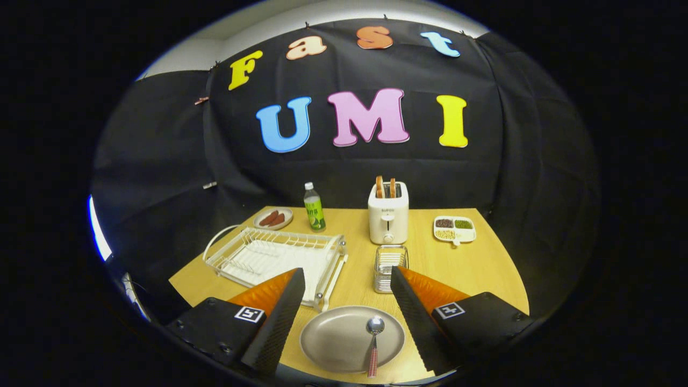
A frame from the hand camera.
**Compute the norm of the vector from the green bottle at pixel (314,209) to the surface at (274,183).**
43.2 cm

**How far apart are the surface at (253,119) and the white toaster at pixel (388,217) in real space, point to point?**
87.2 cm

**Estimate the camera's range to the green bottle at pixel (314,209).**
61.7 cm

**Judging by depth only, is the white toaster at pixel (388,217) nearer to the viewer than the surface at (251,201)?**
Yes

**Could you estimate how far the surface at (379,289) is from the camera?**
36.0 cm

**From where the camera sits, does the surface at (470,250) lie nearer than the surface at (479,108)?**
Yes

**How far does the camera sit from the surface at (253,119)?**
74.5 cm

